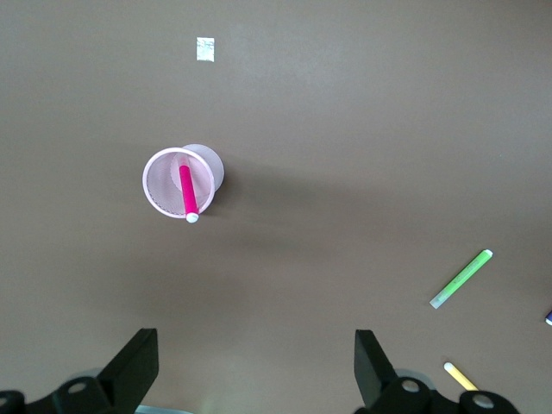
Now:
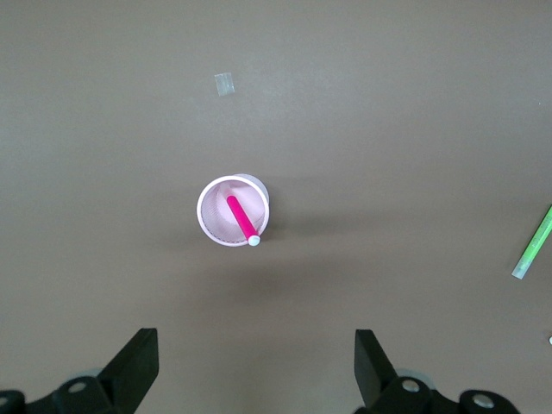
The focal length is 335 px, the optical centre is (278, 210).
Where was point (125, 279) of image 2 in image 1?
[62, 218]
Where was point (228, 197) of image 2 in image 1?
[181, 167]
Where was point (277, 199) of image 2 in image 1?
[231, 179]
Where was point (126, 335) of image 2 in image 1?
[53, 271]
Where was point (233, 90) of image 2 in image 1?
[212, 59]
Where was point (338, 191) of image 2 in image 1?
[292, 187]
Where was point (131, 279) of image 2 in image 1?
[69, 219]
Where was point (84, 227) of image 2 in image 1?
[29, 156]
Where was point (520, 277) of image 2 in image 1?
[436, 307]
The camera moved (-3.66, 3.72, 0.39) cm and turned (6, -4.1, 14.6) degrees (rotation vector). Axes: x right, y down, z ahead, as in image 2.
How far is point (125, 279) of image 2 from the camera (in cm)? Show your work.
Match in image 1: (62, 218)
Lens distortion: small
Corrected for the turn = (62, 218) rotated by (-6, 4.1, -14.6) degrees = (104, 302)
Parallax in y = 302 − 279 = 23 px
Pixels from centre = 302 − 210 = 92 px
Depth = (focal length × move down − pixels from centre × move ahead) ÷ parallax = (335 × 3.72 − 92 × 0.39) ÷ 23 = (1246.2 − 35.88) ÷ 23 = 1210.32 ÷ 23 = 52.6 cm
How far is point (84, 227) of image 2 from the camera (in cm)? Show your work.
Match in image 1: (29, 156)
Lens distortion: small
Corrected for the turn = (29, 156) rotated by (-6, 4.1, -14.6) degrees = (64, 251)
Parallax in y = 251 − 227 = 24 px
Pixels from centre = 251 − 210 = 41 px
Depth = (focal length × move down − pixels from centre × move ahead) ÷ parallax = (335 × 3.72 − 41 × 0.39) ÷ 24 = (1246.2 − 15.99) ÷ 24 = 1230.21 ÷ 24 = 51.3 cm
